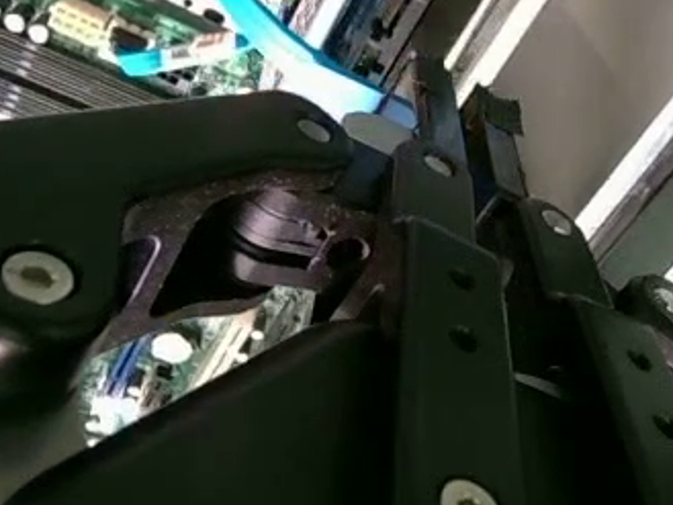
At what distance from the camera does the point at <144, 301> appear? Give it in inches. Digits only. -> 3.9
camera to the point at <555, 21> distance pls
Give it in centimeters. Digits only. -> 31.1
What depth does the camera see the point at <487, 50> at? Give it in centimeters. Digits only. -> 18.6
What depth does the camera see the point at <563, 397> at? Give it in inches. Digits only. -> 3.7
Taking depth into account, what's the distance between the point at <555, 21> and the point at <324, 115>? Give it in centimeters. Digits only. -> 22.7
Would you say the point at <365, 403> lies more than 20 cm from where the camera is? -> no
